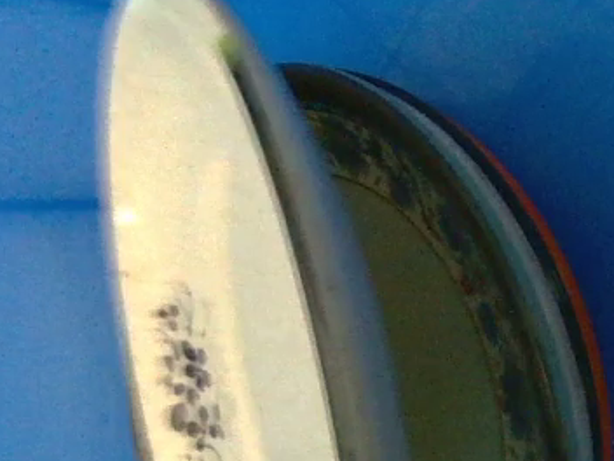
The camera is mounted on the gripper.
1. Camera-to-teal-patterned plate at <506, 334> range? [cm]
9.9 cm
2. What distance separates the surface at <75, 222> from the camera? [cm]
20.8 cm
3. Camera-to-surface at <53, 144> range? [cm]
20.5 cm
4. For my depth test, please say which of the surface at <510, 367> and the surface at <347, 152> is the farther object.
the surface at <347, 152>
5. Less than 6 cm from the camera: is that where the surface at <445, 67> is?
no
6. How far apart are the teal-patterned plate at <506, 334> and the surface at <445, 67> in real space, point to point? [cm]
7.3 cm
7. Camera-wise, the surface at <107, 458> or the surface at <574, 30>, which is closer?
the surface at <574, 30>
